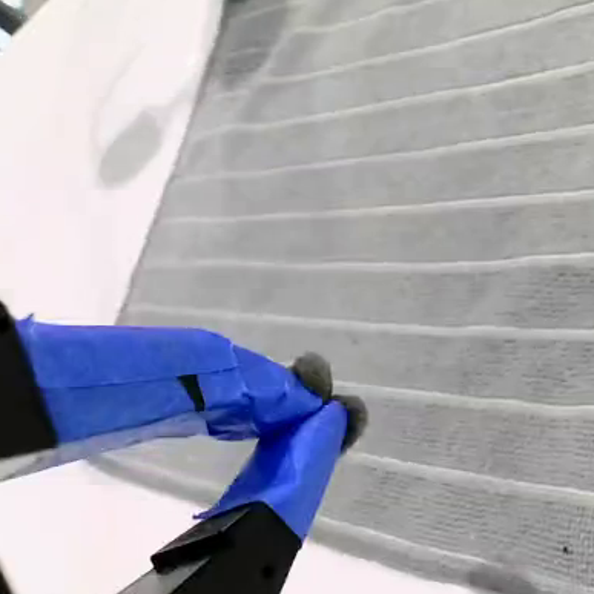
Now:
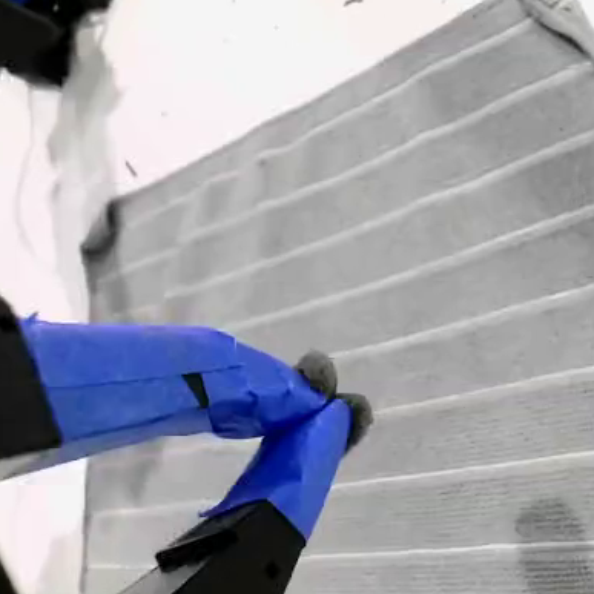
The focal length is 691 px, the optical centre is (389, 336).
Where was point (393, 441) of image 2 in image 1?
[466, 172]
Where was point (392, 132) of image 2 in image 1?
out of view
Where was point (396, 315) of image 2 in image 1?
[503, 62]
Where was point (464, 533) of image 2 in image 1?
[510, 252]
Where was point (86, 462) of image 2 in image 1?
[160, 185]
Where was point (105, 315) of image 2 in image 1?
[214, 58]
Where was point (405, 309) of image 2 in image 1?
[514, 57]
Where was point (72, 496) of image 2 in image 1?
[139, 214]
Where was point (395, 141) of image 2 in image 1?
out of view
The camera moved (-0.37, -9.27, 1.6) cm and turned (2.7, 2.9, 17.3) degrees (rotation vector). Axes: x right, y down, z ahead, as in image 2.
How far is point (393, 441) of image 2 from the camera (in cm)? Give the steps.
Match in image 1: (466, 172)
Lens distortion: small
With the camera's turn undone = (466, 172) rotated by (-2.7, -2.9, -17.3) degrees = (384, 196)
Parallax in y = 196 - 441 = -245 px
Pixels from centre = 196 - 336 = -140 px
Depth = (focal length × move down - pixels from centre × move ahead) / parallax = (691 × (-9.27) - (-140) × 1.6) / (-245) = (-6405.57 - (-224)) / (-245) = -6181.57 / (-245) = 25.2 cm
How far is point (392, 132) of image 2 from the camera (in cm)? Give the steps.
Match in image 1: out of view, so can't triangulate
Depth by eye ≈ 28.3 cm
